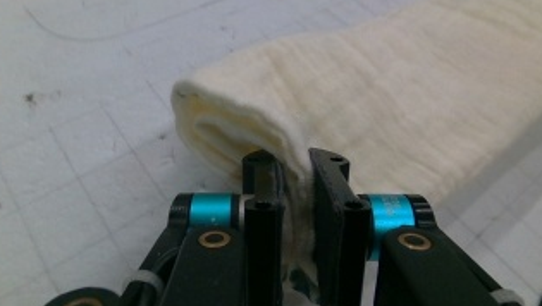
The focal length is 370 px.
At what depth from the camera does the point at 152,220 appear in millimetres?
115

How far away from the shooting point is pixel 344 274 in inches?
3.02

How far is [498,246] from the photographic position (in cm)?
12.8

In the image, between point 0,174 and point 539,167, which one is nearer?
point 0,174

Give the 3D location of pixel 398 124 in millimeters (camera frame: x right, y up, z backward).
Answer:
(44, 10, -130)

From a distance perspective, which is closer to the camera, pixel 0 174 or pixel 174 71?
pixel 0 174

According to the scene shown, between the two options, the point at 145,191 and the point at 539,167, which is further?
the point at 539,167

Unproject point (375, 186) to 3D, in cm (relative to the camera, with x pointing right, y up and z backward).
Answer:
(3.2, -1.0, -11.5)

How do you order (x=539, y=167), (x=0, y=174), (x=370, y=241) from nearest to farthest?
(x=370, y=241) → (x=0, y=174) → (x=539, y=167)

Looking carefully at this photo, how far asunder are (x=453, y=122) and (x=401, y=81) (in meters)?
0.025

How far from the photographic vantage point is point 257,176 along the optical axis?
0.288 feet

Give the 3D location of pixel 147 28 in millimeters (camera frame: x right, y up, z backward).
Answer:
(-55, 55, -164)

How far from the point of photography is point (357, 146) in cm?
12.2

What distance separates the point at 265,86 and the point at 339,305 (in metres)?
0.066

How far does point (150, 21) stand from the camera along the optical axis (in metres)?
0.167

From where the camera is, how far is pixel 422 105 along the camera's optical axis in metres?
0.139

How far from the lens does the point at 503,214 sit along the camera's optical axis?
13.6 cm

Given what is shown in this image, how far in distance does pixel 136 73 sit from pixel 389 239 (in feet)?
0.389

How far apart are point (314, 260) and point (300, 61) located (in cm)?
7.3

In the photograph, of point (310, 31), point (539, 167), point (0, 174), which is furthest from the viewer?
point (310, 31)

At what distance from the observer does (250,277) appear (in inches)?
3.04

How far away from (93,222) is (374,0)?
172mm
